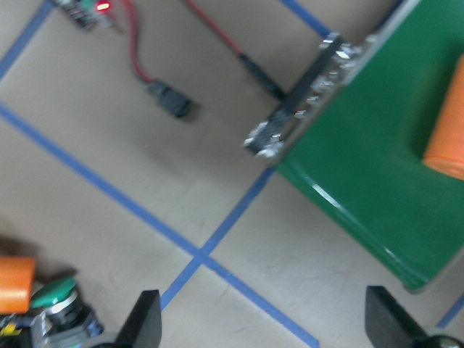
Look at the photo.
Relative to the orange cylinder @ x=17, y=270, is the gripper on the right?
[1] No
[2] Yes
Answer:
[2]
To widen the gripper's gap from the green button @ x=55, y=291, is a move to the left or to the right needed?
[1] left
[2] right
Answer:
[2]
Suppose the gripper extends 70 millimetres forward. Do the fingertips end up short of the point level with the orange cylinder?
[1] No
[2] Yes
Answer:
[2]
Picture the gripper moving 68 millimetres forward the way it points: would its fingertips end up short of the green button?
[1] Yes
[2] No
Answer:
[1]
